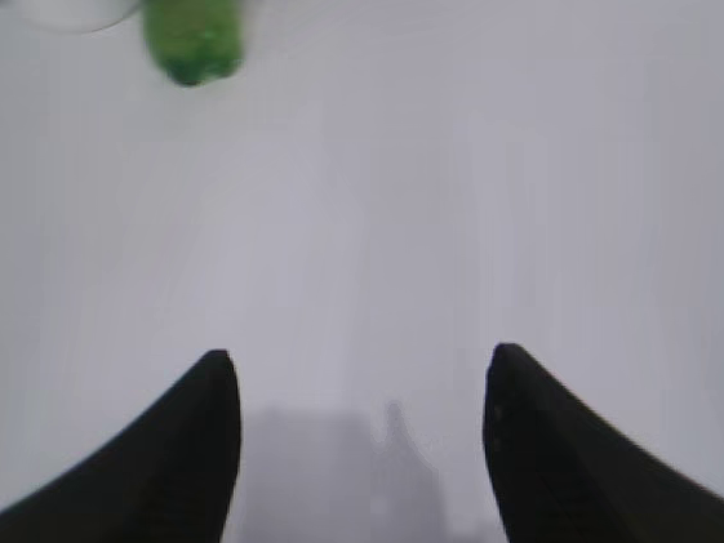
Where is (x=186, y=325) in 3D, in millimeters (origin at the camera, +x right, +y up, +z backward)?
(-82, -25, -300)

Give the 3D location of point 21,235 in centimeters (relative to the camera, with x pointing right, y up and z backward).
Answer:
(-17.3, 1.8, -32.7)

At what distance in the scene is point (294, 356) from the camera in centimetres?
29.3

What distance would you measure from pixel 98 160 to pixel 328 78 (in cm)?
14.8

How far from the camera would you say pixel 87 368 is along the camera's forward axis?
0.942 ft

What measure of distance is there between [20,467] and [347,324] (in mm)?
148

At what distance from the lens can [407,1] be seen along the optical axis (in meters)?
0.456

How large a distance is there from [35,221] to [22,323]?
0.201 ft

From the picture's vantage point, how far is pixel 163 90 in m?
0.393

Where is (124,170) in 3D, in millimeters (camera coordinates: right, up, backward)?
(-131, 56, -354)

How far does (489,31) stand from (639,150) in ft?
0.446

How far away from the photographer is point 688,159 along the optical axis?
366mm

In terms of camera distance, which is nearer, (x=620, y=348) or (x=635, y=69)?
(x=620, y=348)

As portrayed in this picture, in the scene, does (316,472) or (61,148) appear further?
(61,148)

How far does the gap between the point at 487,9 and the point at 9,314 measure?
35.9 centimetres

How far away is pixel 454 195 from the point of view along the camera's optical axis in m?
0.348

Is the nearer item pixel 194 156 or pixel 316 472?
pixel 316 472

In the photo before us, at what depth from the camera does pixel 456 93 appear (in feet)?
1.303

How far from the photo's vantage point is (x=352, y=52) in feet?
1.381

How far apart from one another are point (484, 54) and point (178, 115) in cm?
20.1

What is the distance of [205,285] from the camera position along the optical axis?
0.313 m
